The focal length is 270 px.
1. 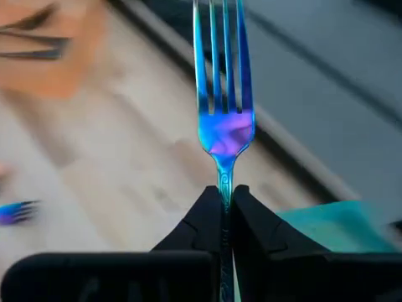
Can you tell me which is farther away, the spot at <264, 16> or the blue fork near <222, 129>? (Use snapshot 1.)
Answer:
the spot at <264, 16>
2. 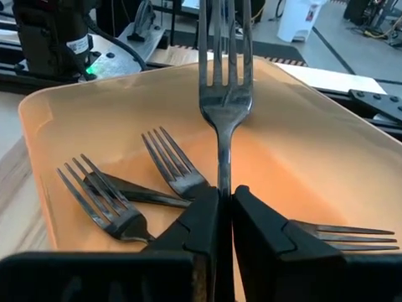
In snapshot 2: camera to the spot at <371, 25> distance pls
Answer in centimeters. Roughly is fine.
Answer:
336cm
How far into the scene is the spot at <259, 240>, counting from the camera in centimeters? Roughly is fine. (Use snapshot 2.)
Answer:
7cm
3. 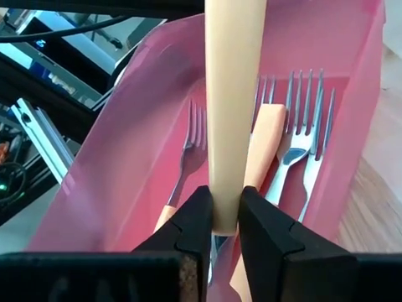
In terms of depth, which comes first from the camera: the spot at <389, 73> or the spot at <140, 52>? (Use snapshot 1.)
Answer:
the spot at <140, 52>
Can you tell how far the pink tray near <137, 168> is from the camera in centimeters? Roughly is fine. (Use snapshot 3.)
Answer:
26cm
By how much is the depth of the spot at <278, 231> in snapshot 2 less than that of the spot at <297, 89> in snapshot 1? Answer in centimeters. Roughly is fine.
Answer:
155cm
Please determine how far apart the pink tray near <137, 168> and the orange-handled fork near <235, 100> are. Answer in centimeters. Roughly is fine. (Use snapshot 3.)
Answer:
20cm
